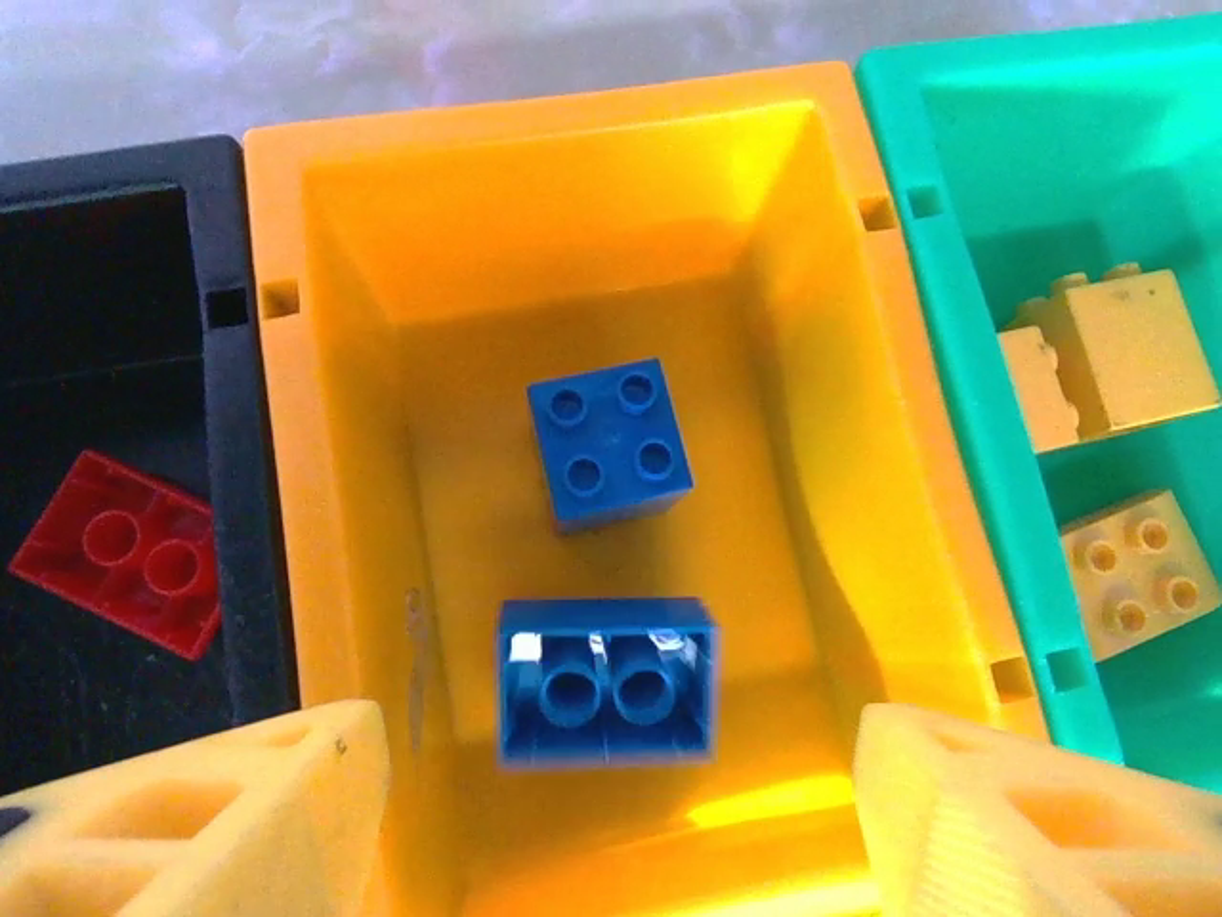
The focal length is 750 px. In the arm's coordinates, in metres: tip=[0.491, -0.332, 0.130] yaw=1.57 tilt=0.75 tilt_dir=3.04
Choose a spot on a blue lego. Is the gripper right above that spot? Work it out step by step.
Blue lego: at (606, 684)
Going straight down, the gripper lands at: (593, 669)
Offset right in the image ≈ 0.003 m
Offset up in the image ≈ -0.004 m
Image right, in the arm's axes = (cos(yaw), sin(yaw)) = (cos(1.57), sin(1.57)) = (0.001, 1.000)
Image up, in the arm's axes = (-sin(yaw), cos(yaw)) = (-1.000, 0.001)
Move = offset right × image right + offset up × image up = 0.003 × (0.001, 1.000) + (-0.004) × (-1.000, 0.001) = (0.004, 0.003) m
New position = tip + move = (0.491, -0.332) + (0.004, 0.003) = (0.495, -0.329) m
Distance to move = √(0.004² + 0.003²) = 0.005 m
Lined up (within 0.02 m)? 0.005 < 0.02, so yes
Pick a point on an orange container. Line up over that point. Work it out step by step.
Orange container: at (352, 442)
Going straight down, the gripper lands at: (593, 669)
Offset right in the image ≈ -0.048 m
Offset up in the image ≈ 0.042 m
Image right, in the arm's axes = (cos(yaw), sin(yaw)) = (cos(1.57), sin(1.57)) = (0.001, 1.000)
Image up, in the arm's axes = (-sin(yaw), cos(yaw)) = (-1.000, 0.001)
Move = offset right × image right + offset up × image up = -0.048 × (0.001, 1.000) + 0.042 × (-1.000, 0.001) = (-0.042, -0.048) m
New position = tip + move = (0.491, -0.332) + (-0.042, -0.048) = (0.449, -0.380) m
Distance to move = √((-0.042)² + (-0.048)²) = 0.064 m
Lined up to begin with (within 0.02 m)? 0.064 ≥ 0.02, so no
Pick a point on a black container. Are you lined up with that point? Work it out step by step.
Black container: at (231, 381)
Going straight down, the gripper lands at: (593, 669)
Offset right in the image ≈ -0.065 m
Offset up in the image ≈ 0.049 m
Image right, in the arm's axes = (cos(yaw), sin(yaw)) = (cos(1.57), sin(1.57)) = (0.001, 1.000)
Image up, in the arm's axes = (-sin(yaw), cos(yaw)) = (-1.000, 0.001)
Move = offset right × image right + offset up × image up = -0.065 × (0.001, 1.000) + 0.049 × (-1.000, 0.001) = (-0.049, -0.065) m
New position = tip + move = (0.491, -0.332) + (-0.049, -0.065) = (0.442, -0.397) m
Distance to move = √((-0.049)² + (-0.065)²) = 0.081 m
Lined up (within 0.02 m)? 0.081 ≥ 0.02, so no
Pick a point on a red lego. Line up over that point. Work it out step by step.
Red lego: at (119, 554)
Going straight down, the gripper lands at: (593, 669)
Offset right in the image ≈ -0.111 m
Offset up in the image ≈ 0.024 m
Image right, in the arm's axes = (cos(yaw), sin(yaw)) = (cos(1.57), sin(1.57)) = (0.001, 1.000)
Image up, in the arm's axes = (-sin(yaw), cos(yaw)) = (-1.000, 0.001)
Move = offset right × image right + offset up × image up = -0.111 × (0.001, 1.000) + 0.024 × (-1.000, 0.001) = (-0.024, -0.111) m
New position = tip + move = (0.491, -0.332) + (-0.024, -0.111) = (0.467, -0.443) m
Distance to move = √((-0.024)² + (-0.111)²) = 0.114 m
Lined up to begin with (within 0.02 m)? 0.114 ≥ 0.02, so no
